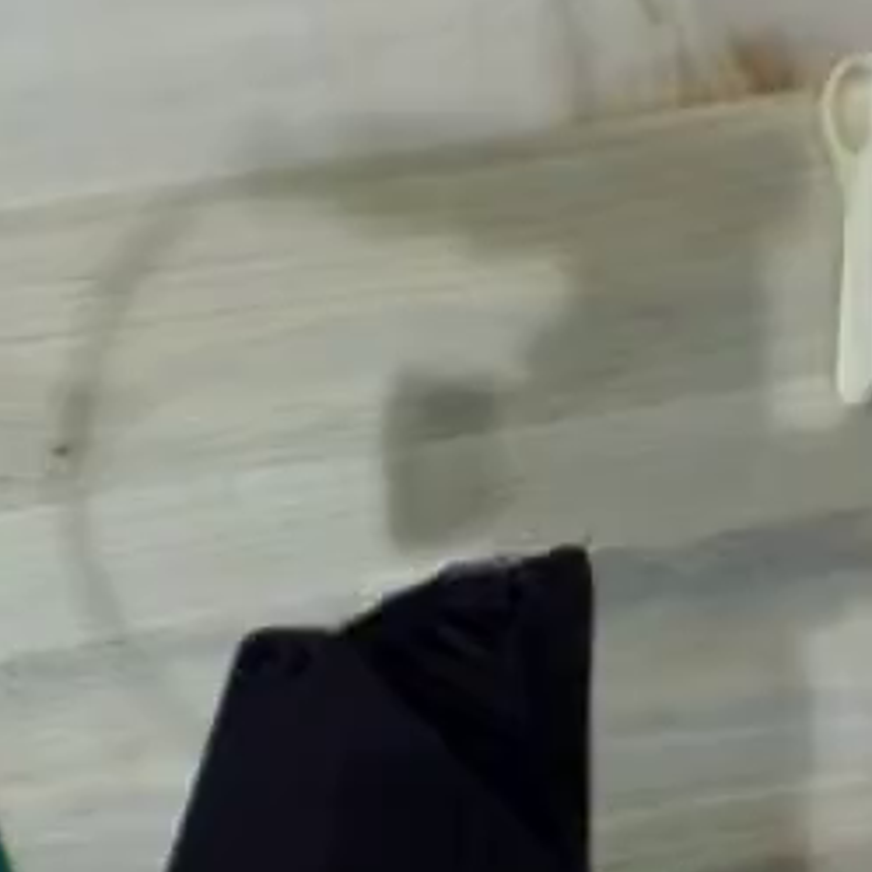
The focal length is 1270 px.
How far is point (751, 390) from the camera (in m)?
0.414
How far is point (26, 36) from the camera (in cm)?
37.5
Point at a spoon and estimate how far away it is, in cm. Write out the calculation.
Location: (859, 103)
Endpoints: (861, 57), (861, 404)
Size in pixels = 404 - 57 = 347 px
Real size: about 10.8 cm
Distance = focal length * real size / size in pixels = 1270 * 10.8 / 347 = 39.5 cm
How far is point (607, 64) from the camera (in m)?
0.390
